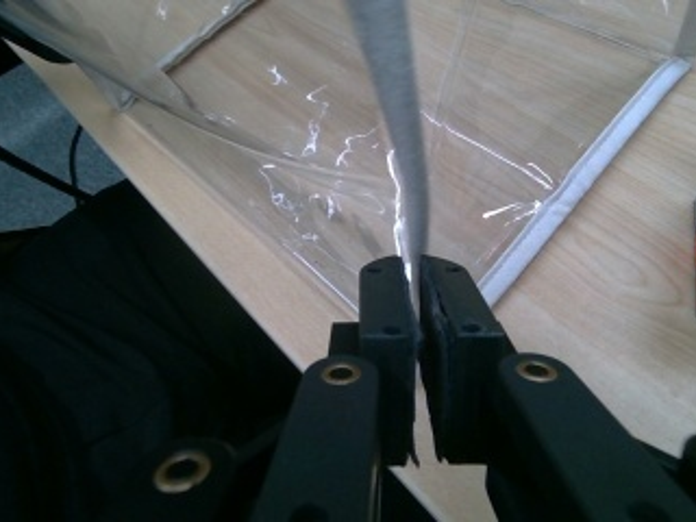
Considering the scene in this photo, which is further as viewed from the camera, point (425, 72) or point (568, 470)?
point (425, 72)

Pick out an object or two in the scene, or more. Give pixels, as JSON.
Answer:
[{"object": "strip", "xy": [394, 120]}]

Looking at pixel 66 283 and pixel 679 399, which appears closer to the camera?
pixel 679 399

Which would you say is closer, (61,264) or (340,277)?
(340,277)

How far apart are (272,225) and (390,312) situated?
148 mm

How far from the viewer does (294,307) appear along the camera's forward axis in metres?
0.201

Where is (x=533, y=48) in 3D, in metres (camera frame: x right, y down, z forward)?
(0.099, -0.113, 0.245)

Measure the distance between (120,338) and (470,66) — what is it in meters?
0.256

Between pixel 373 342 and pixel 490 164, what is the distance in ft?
0.537

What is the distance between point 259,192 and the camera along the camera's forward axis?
0.232m

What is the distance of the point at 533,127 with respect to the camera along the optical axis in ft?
0.726

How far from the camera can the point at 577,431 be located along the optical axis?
5.6 centimetres

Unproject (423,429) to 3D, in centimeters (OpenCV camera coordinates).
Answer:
(2.7, 6.1, 16.8)

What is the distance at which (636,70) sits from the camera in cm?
22.6

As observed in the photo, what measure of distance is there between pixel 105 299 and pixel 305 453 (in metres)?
0.292

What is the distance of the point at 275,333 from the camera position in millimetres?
197

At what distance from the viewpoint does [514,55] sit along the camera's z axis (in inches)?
9.68

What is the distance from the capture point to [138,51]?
0.305 m
